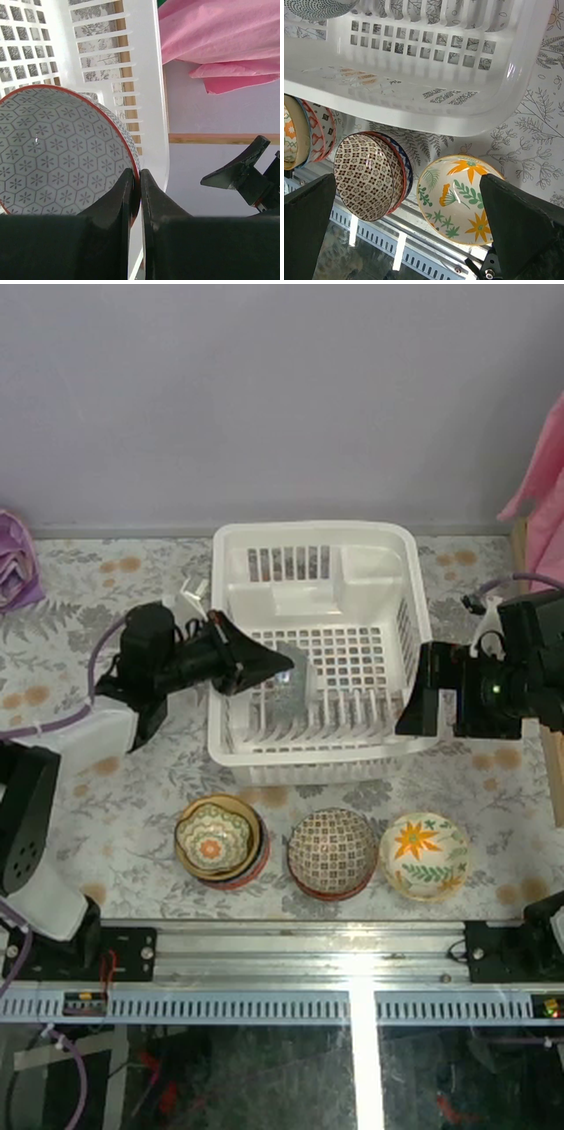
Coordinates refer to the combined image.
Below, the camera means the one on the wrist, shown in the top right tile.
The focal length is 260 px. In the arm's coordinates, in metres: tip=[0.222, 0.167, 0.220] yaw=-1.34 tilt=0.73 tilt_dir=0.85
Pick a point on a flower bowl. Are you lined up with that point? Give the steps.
Flower bowl: pixel (459, 200)
Going straight down, the gripper lands at: (447, 138)
Offset right in the picture ~ -0.024 m, ignoring height (the point only appears right of the landing spot because of the viewpoint)
Offset up in the picture ~ -0.134 m
Picture right, in the arm's axes = (cos(yaw), sin(yaw)) = (cos(-1.34), sin(-1.34)) = (0.229, -0.973)
Picture up, in the arm's axes = (-sin(yaw), cos(yaw)) = (0.973, 0.229)
Move = offset right * picture right + offset up * picture up = -0.024 * (0.229, -0.973) + (-0.134) * (0.973, 0.229) = (-0.136, -0.007) m
Goal = tip + move = (0.222, 0.167) + (-0.136, -0.007) = (0.086, 0.160) m
Distance to move = sqrt((-0.136)**2 + (-0.007)**2) = 0.136 m
Lined up (within 0.02 m)? 0.136 >= 0.02, so no
